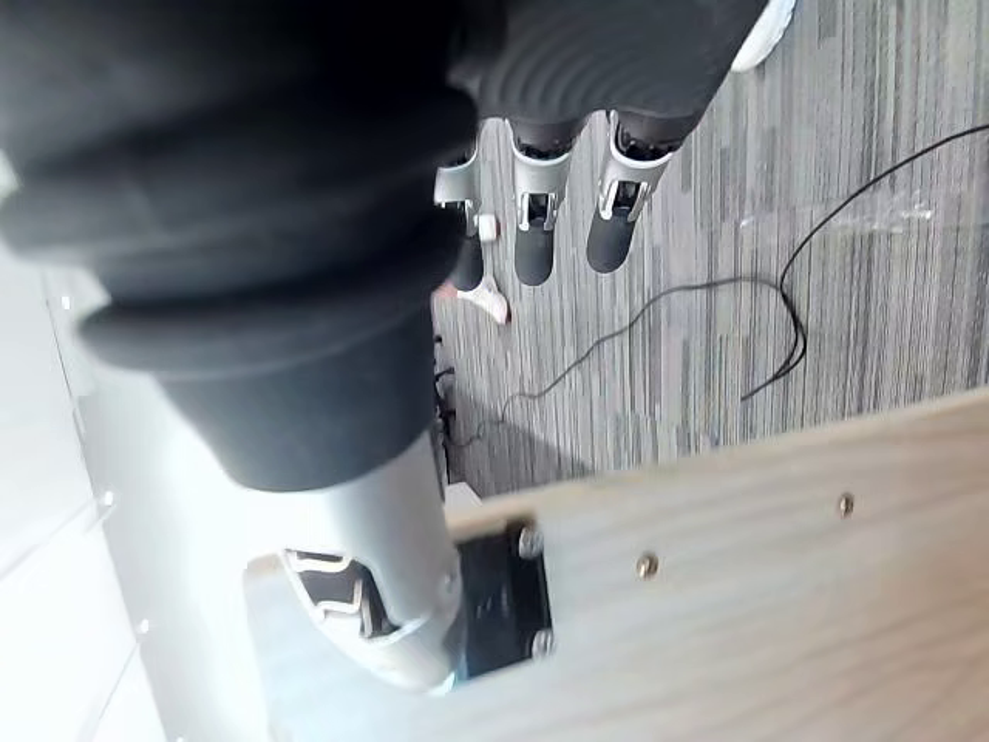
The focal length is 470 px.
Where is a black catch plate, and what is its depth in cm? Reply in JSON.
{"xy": [499, 605], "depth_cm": 13.8}
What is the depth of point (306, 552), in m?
0.078
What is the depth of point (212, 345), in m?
0.051
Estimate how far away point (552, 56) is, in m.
0.059
